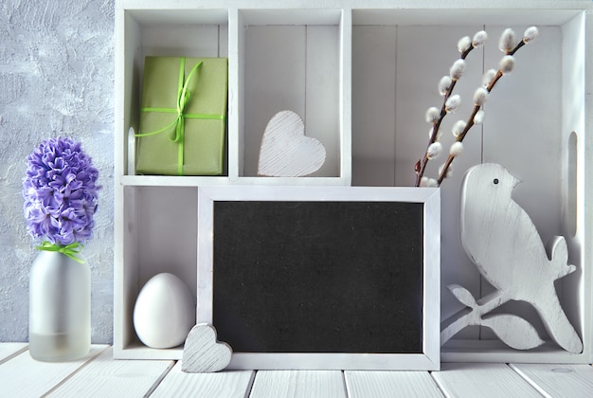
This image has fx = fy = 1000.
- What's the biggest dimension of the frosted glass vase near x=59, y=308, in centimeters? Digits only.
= 9.2
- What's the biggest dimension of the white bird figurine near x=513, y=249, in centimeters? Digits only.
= 17.9
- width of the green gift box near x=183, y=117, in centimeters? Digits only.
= 7.5
